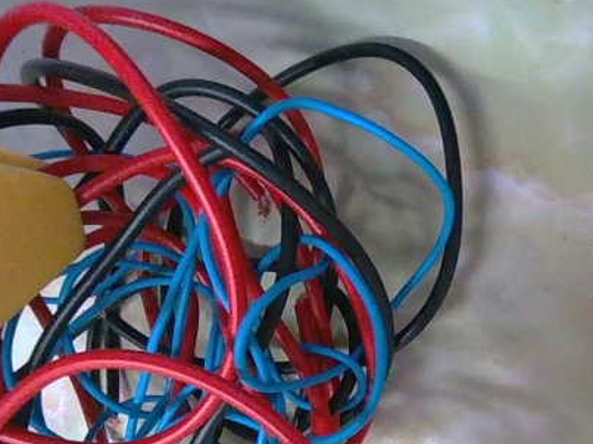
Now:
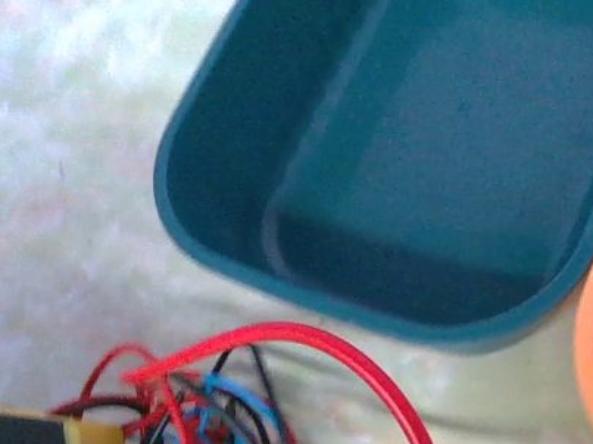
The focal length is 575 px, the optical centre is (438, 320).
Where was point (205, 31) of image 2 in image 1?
out of view
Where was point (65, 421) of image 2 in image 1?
moved
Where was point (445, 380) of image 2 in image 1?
[592, 27]
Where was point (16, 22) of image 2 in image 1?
out of view
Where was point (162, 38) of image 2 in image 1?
out of view
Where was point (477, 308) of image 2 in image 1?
out of view
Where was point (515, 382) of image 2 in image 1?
out of view
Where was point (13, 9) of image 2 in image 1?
out of view
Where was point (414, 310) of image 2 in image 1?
out of view
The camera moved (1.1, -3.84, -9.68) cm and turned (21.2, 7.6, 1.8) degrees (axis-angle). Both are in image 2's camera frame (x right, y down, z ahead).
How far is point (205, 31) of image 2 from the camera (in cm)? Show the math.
In image 1: out of view, so can't triangulate
Depth ≈ 31.6 cm
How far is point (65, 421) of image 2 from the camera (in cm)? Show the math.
In image 1: it moved, so can't triangulate
Depth ≈ 19.4 cm
